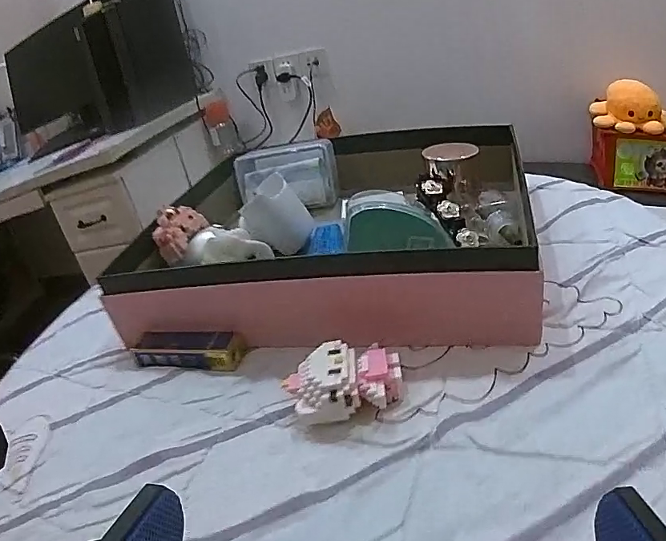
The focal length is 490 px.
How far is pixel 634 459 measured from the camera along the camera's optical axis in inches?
6.69

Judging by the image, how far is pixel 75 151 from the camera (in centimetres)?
127.5

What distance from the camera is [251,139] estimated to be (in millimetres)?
1569

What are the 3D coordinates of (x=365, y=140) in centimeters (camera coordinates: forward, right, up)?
(45.7, 2.8, 12.4)

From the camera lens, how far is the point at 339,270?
0.261 m

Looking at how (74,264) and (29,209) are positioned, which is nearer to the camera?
(29,209)

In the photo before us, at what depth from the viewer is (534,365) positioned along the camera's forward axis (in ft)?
0.773

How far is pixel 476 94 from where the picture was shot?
129.9cm

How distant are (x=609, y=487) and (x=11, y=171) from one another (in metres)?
2.093

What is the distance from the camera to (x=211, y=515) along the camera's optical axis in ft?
0.650

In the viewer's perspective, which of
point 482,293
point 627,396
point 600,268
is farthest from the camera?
point 600,268

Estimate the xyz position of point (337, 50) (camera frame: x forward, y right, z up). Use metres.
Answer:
(1.352, 0.000, 0.647)

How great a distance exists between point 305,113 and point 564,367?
4.493ft

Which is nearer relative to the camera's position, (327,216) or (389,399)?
(389,399)

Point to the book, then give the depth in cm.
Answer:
(189,350), 29.5 cm

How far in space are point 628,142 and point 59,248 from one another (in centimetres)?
238.0

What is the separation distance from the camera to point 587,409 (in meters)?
0.201

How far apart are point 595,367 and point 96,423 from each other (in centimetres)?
28.8
